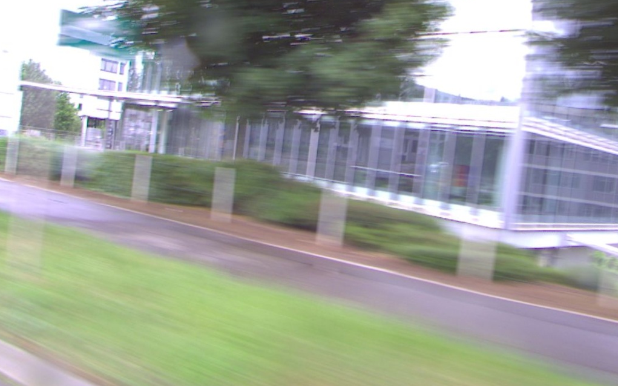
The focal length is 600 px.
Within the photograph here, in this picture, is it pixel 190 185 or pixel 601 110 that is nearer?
pixel 601 110

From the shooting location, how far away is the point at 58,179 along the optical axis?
1538 cm

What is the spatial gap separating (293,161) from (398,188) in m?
7.25

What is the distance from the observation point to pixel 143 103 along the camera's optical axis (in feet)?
146

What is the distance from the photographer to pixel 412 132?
26.1 metres

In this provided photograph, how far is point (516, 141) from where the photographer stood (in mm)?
22303

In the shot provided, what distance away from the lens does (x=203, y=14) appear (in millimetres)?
12600

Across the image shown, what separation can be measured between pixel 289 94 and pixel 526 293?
5.47m

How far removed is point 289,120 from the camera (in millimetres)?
11565

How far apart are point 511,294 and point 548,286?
101cm

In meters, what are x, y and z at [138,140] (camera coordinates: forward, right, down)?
(46.67, -12.46, -3.81)

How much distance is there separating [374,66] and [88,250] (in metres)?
5.83

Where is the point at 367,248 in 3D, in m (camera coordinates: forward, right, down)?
(9.83, 0.97, 0.87)

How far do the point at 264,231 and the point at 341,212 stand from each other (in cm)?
151

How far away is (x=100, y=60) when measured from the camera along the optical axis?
5.57 meters

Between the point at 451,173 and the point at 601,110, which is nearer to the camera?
the point at 601,110

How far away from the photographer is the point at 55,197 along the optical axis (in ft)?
43.0

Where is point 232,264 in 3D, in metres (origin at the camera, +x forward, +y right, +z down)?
(8.00, -0.97, 0.89)

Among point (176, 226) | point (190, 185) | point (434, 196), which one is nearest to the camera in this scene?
point (176, 226)

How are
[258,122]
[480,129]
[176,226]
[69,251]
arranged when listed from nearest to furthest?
[69,251], [176,226], [258,122], [480,129]

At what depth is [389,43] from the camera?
1222 centimetres

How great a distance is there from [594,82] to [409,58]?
4.07 metres

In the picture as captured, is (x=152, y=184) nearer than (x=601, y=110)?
No
